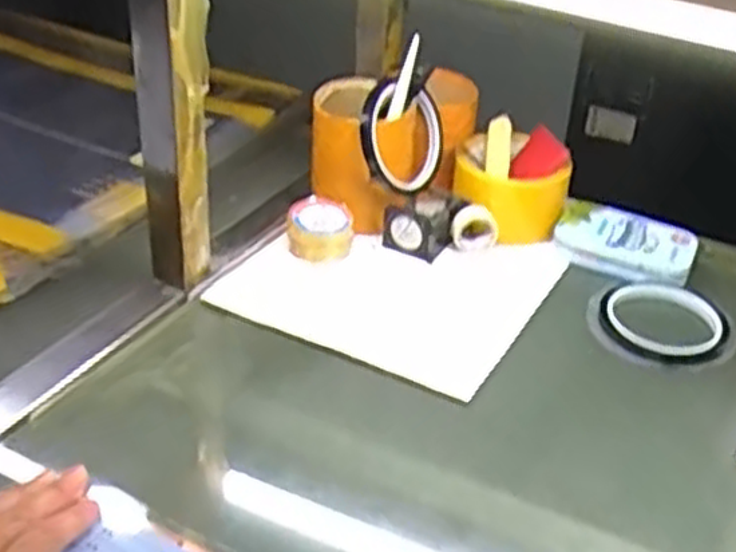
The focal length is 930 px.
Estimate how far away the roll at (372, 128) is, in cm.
70.8
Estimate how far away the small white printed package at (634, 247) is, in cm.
73.5
